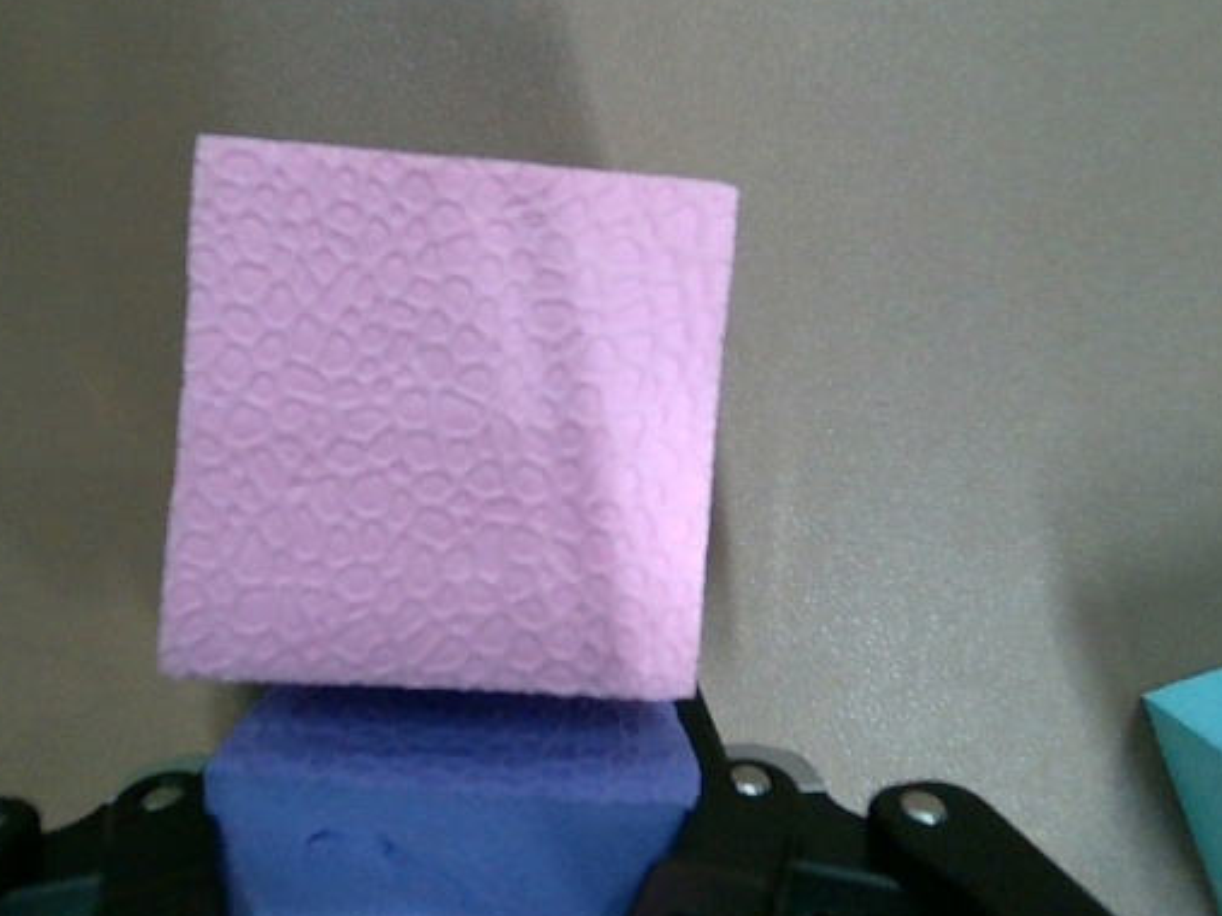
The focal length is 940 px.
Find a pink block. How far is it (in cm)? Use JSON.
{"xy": [442, 478], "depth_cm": 9.8}
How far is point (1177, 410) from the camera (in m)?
0.163
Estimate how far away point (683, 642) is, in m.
0.101
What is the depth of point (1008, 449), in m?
0.164
